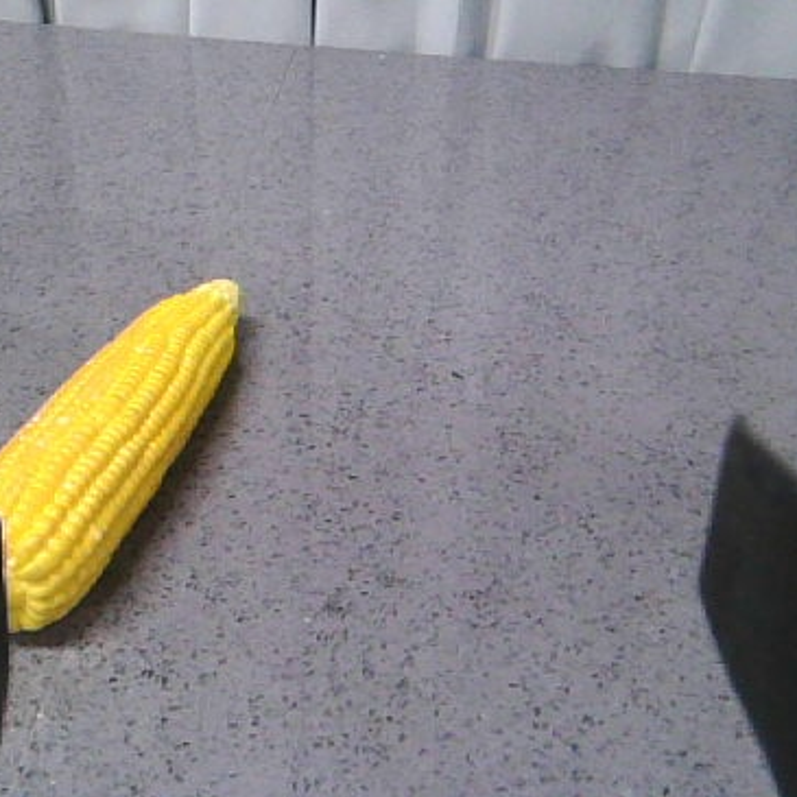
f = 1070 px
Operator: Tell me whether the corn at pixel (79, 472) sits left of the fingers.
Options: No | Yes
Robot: Yes
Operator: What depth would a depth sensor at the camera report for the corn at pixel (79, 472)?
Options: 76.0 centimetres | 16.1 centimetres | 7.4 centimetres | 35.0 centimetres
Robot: 35.0 centimetres
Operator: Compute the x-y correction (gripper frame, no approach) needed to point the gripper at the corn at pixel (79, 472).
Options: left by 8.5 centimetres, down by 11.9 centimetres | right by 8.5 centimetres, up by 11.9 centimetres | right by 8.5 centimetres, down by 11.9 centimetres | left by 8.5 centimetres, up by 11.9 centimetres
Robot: left by 8.5 centimetres, down by 11.9 centimetres
